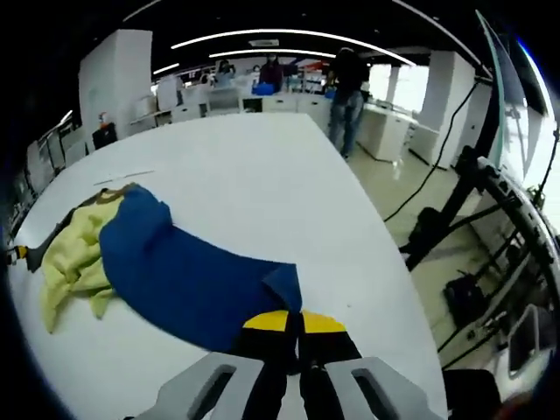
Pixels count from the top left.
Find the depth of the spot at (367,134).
Somewhere near 2.447 metres.
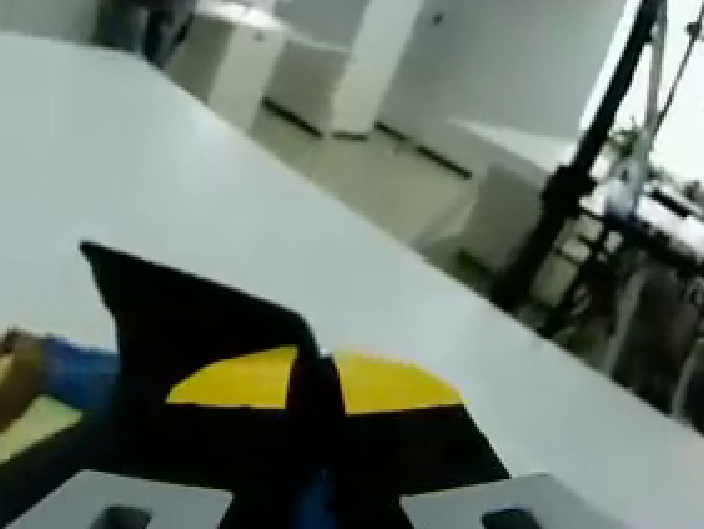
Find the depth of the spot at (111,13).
Somewhere near 1.898 metres.
